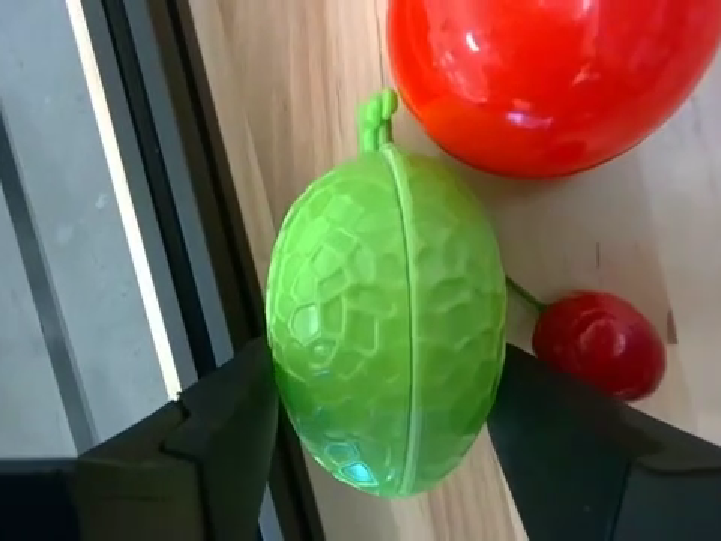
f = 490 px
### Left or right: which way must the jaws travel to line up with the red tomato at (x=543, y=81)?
Right.

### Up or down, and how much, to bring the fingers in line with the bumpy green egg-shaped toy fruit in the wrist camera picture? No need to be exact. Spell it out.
Three centimetres up.

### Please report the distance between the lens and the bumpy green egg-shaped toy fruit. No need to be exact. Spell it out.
Eight centimetres.

